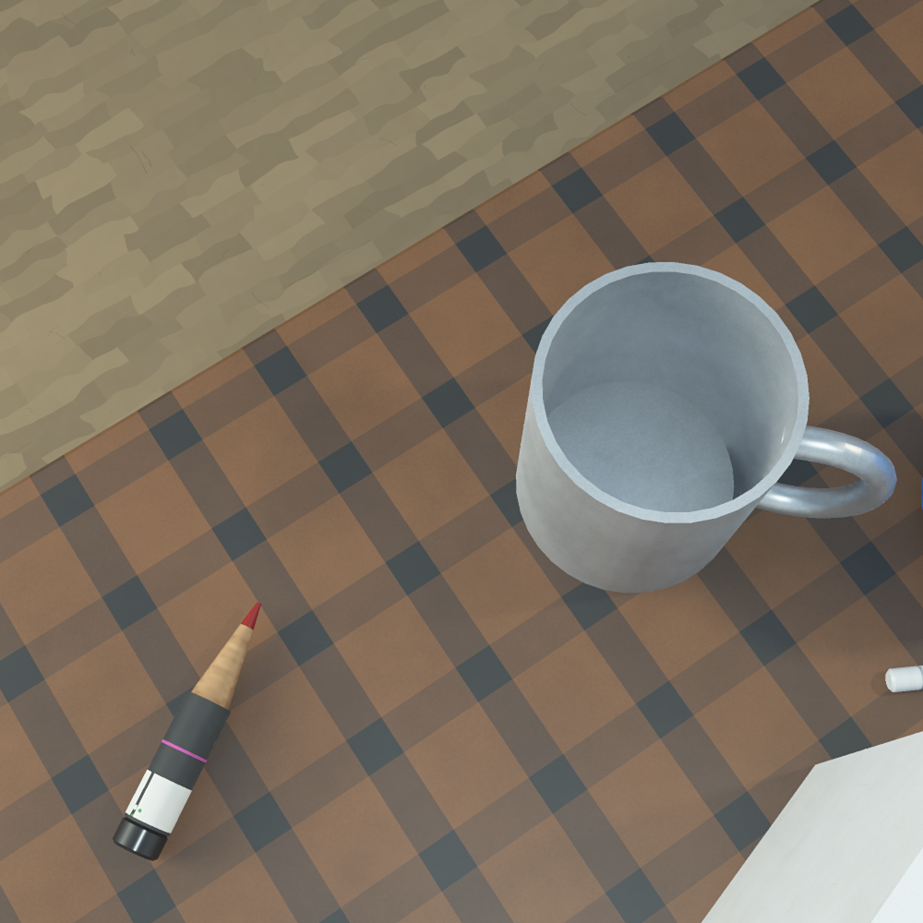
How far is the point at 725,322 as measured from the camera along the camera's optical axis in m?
0.41

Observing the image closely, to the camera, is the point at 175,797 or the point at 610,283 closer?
the point at 610,283

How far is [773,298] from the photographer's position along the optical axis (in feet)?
1.62

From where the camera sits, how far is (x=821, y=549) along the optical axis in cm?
46.7

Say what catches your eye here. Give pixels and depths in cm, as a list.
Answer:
- mug (671,428): 47.5 cm

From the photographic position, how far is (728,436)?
1.529 feet

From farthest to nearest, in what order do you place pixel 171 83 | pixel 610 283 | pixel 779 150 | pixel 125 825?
pixel 171 83, pixel 779 150, pixel 125 825, pixel 610 283

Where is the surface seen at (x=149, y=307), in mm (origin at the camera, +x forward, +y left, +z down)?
(1342, 307, -151)

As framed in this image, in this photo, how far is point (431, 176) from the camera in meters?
1.39

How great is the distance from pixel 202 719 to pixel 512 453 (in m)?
0.14

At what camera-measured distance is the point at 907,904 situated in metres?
0.27

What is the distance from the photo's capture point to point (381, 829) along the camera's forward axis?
17.29 inches

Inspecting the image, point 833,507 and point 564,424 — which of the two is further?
point 564,424

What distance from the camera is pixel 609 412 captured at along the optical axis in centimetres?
47.7

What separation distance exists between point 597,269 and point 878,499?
14.0 cm

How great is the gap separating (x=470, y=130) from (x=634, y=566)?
1.05 meters

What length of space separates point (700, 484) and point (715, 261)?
0.09 m

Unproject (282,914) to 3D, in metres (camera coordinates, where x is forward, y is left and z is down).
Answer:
(0.431, 0.056, 0.143)
